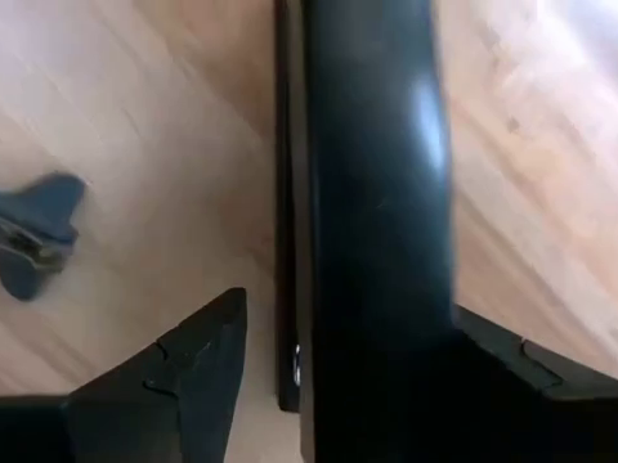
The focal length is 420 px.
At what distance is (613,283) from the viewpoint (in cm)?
14.0

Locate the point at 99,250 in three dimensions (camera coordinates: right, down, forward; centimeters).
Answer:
(-5.9, 0.5, 11.4)

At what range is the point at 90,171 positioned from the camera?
11.2 centimetres

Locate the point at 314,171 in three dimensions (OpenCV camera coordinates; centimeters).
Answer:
(0.1, -1.1, 7.5)

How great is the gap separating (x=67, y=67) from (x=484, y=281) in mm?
136

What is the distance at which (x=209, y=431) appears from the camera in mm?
74

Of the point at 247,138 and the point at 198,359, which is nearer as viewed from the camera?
the point at 198,359

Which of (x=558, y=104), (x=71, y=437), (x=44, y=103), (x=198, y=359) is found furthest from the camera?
(x=558, y=104)

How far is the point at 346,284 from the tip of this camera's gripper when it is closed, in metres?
0.036

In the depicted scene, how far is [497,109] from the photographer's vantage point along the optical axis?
0.129 metres

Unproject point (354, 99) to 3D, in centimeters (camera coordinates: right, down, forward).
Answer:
(0.8, -2.4, 7.6)

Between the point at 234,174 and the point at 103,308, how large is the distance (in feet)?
0.175

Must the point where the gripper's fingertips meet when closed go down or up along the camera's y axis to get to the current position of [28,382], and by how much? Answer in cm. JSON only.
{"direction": "down", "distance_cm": 2.4}

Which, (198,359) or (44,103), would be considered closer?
(198,359)

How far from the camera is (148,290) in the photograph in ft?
0.385

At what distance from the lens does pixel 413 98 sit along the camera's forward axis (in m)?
0.077

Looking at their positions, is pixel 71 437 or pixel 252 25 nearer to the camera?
pixel 71 437

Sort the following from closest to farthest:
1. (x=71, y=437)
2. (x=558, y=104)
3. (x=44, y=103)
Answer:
(x=71, y=437) → (x=44, y=103) → (x=558, y=104)

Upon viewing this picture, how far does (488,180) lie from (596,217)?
40mm

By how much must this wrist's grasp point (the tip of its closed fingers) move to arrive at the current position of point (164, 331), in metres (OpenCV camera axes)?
(-0.048, 0.010, 0.010)

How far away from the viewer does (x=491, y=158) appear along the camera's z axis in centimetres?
13.0

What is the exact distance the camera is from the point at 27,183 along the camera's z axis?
11.0 cm

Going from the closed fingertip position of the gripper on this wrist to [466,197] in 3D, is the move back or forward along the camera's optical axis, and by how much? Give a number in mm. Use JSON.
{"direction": "forward", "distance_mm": 20}

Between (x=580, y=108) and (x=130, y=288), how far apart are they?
0.147 meters

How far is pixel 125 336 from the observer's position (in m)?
0.118
